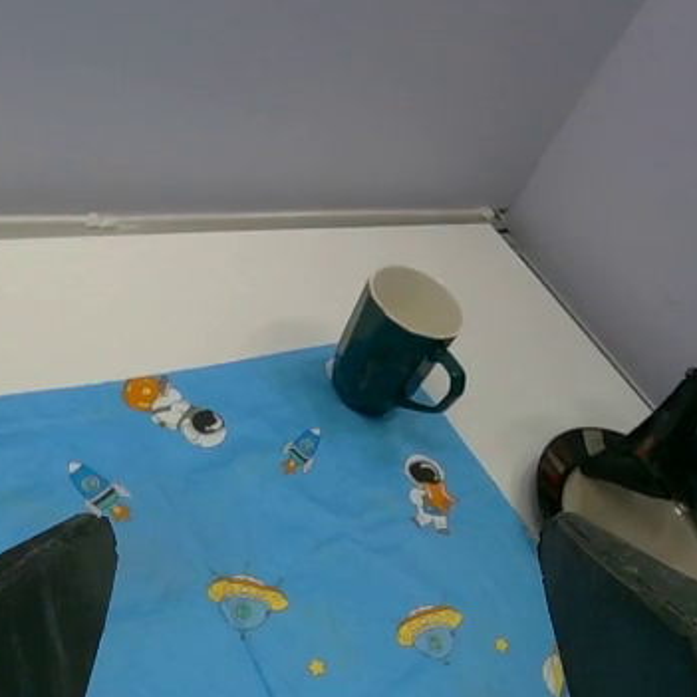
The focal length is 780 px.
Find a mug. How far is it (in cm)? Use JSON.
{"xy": [406, 318], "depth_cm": 60.7}
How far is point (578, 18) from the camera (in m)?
0.817
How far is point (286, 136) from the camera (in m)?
0.749
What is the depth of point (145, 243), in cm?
70.1
